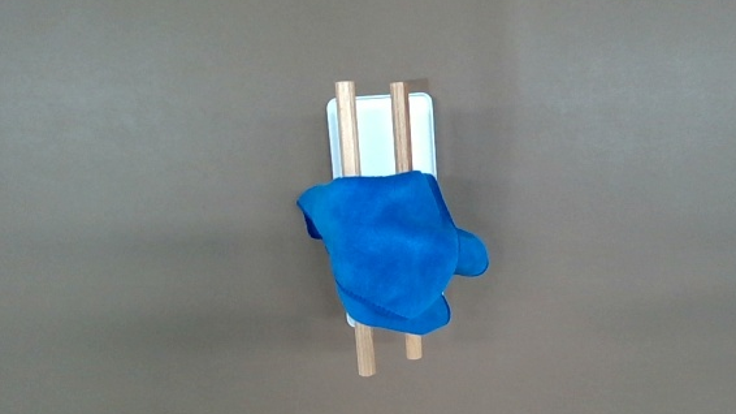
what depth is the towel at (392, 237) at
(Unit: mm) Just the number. 398
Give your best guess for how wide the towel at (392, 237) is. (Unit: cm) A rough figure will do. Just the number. 12
